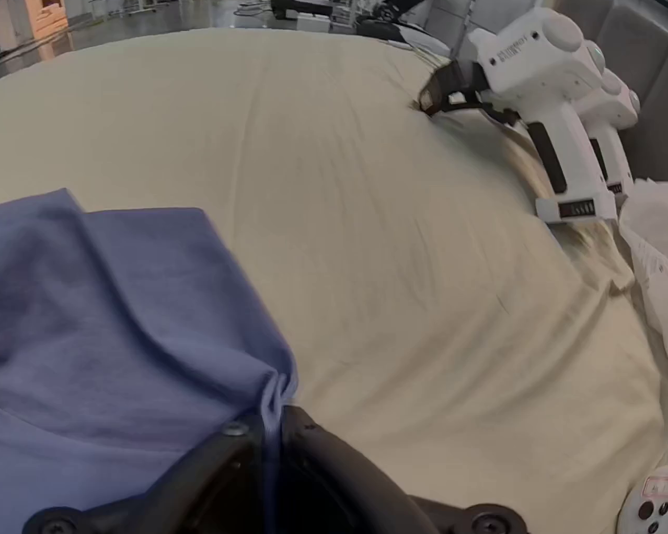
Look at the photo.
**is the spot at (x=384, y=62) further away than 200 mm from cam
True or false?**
true

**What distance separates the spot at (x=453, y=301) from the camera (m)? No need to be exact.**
0.16 m

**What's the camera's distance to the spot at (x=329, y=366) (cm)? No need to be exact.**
12 cm

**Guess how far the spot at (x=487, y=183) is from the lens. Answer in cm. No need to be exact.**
24 cm

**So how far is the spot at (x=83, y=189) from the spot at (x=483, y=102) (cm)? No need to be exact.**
38 cm

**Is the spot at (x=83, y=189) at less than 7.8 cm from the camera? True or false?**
false

